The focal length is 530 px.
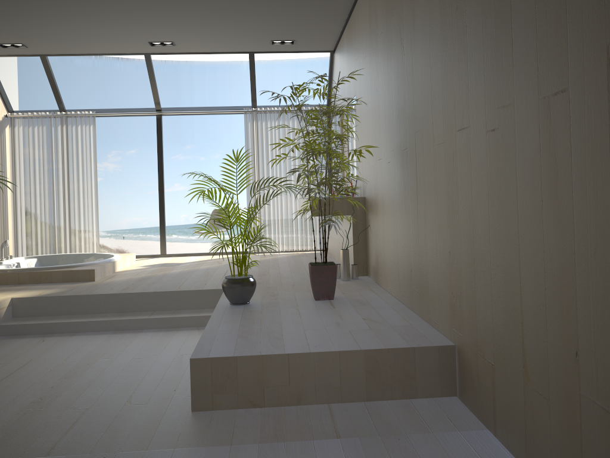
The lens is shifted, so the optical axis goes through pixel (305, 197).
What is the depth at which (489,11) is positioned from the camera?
86.1 inches

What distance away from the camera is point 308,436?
90.9 inches

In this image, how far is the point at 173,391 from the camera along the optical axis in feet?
9.55

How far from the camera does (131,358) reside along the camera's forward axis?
357 centimetres

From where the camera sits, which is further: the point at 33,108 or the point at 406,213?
the point at 33,108

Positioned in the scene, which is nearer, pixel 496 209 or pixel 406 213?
pixel 496 209

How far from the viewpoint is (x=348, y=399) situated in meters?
2.67

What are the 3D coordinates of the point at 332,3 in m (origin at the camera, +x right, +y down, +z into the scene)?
(0.28, -1.97, 5.38)

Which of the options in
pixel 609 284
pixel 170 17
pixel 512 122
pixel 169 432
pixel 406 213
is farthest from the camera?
pixel 170 17

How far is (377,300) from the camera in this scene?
3.94 meters

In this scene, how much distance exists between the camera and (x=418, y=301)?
3391mm

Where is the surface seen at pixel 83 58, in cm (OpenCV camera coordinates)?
(-692, -433, 1650)

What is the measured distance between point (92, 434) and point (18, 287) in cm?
334

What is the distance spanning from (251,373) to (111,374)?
1113 millimetres

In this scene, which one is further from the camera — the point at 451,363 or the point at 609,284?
the point at 451,363

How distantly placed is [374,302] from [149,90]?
600 inches

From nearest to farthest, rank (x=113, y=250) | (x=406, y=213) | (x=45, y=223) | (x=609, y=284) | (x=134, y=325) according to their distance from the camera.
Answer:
(x=609, y=284) < (x=406, y=213) < (x=134, y=325) < (x=45, y=223) < (x=113, y=250)

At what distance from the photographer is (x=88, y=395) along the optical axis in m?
2.90

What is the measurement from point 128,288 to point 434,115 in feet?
10.8

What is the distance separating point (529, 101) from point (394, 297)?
2406mm

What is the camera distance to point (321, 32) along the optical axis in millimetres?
6302

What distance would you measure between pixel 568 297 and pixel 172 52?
246 inches

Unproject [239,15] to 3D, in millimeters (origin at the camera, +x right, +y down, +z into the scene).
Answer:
(-703, -1942, 5629)
